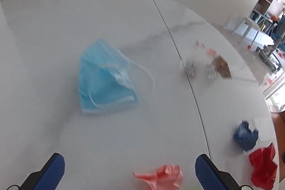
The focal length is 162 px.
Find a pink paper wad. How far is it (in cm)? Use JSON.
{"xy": [160, 179], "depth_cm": 18.0}
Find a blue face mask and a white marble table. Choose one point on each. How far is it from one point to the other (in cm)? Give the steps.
Blue face mask: pixel (103, 81), depth ≈ 20.8 cm
White marble table: pixel (1, 78), depth ≈ 23.5 cm
Gap in the image plane ≈ 21.3 cm
Depth gap = 23.5 − 20.8 = 2.7 cm
Total distance = √(gap in the image plane² + depth gap²) = √(21.3² + 2.7²) = 21.5 cm
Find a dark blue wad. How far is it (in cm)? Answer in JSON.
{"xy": [245, 136], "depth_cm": 20.9}
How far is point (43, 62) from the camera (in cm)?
26.3
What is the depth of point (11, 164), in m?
0.173
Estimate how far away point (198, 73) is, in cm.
29.9
